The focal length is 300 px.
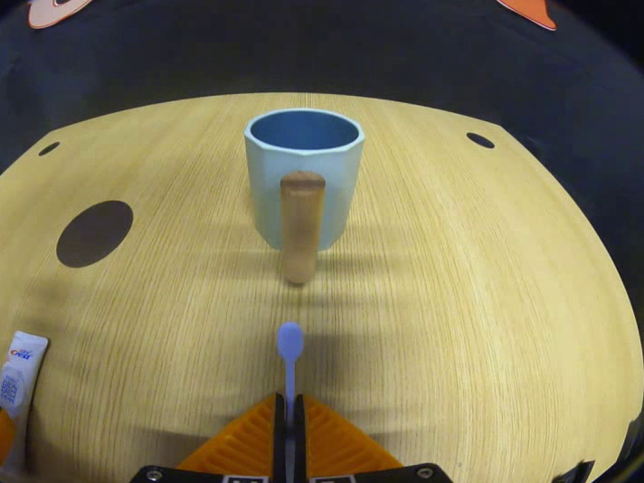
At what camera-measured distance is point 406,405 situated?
14.4cm

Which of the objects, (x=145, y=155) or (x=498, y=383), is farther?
(x=145, y=155)

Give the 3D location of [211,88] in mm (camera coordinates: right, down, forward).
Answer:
(-197, -346, 458)

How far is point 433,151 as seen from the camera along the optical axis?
360 millimetres

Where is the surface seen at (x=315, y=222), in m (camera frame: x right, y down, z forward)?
(-0.003, -0.011, 0.143)

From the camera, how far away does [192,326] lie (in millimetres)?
168

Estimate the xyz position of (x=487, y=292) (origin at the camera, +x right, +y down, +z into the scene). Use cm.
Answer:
(13.9, 4.3, 20.9)

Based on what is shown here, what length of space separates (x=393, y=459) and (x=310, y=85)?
58.0 cm

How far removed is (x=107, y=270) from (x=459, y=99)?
25.31 inches

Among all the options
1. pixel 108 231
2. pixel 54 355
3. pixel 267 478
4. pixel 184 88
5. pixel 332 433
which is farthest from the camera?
pixel 184 88

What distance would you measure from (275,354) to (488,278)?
0.188m

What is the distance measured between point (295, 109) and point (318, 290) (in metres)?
0.151

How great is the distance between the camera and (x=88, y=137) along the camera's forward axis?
0.376 m

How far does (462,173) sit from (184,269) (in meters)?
0.337

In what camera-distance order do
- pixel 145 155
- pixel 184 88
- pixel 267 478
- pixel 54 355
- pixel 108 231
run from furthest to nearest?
1. pixel 184 88
2. pixel 145 155
3. pixel 108 231
4. pixel 54 355
5. pixel 267 478

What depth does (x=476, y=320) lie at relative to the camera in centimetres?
19.0

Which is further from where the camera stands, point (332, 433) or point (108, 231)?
point (108, 231)

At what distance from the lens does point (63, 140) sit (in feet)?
1.252

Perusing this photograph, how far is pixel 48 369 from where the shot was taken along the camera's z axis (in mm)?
121

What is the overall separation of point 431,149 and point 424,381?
0.331 meters

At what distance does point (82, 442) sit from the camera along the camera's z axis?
0.092 metres

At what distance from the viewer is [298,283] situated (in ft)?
0.655
